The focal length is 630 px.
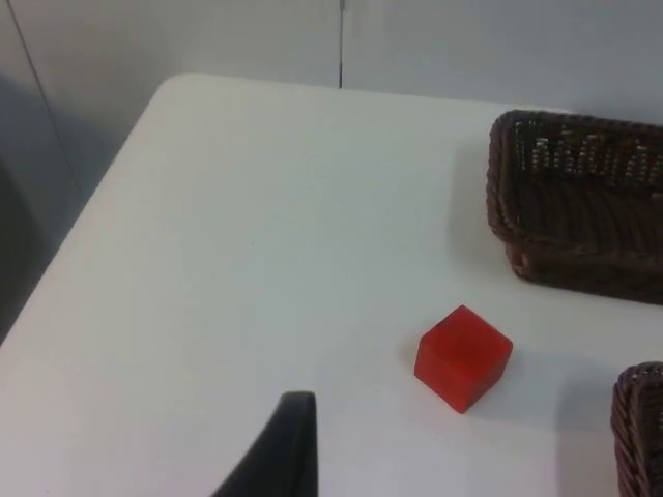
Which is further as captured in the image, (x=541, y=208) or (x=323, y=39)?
(x=323, y=39)

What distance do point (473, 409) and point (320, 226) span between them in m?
0.498

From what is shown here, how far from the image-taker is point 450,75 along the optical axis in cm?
73.8

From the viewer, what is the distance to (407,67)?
2.424 ft

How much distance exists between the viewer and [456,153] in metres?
0.688

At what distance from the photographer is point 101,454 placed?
1.466ft

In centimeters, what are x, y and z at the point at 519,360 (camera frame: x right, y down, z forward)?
(14.6, 8.0, 50.6)

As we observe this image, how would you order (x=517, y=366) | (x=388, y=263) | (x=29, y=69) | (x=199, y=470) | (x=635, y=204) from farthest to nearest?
(x=29, y=69) → (x=635, y=204) → (x=388, y=263) → (x=517, y=366) → (x=199, y=470)

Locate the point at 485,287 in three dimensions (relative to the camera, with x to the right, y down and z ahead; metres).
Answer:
(0.131, 0.024, 0.558)

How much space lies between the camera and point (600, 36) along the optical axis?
0.681 metres

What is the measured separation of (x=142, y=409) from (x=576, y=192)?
44.5 centimetres

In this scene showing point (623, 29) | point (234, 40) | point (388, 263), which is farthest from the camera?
point (234, 40)

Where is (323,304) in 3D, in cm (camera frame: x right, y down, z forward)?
(-1.0, 3.9, 54.0)

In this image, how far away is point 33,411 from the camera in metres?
0.467

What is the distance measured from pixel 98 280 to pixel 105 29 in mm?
361

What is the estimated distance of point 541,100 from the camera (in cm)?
74.6

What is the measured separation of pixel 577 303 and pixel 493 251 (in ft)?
0.285

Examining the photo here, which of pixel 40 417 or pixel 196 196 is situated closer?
pixel 40 417

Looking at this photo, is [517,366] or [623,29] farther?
[623,29]

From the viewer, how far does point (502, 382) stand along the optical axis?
49.2 centimetres

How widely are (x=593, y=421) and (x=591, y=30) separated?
66.4 centimetres

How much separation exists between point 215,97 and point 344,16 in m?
0.176

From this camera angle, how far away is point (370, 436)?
18.07 inches
